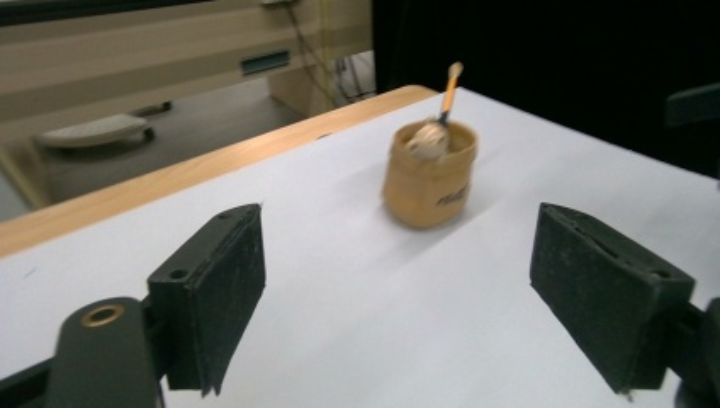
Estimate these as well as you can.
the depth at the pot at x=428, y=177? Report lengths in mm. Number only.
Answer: 310
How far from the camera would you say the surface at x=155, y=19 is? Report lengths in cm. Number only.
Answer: 117.8
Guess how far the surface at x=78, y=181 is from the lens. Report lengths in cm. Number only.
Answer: 148.5
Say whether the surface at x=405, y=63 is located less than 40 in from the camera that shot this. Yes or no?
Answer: no
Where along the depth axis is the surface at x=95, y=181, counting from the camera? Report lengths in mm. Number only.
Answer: 1483
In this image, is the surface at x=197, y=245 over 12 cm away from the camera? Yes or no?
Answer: no
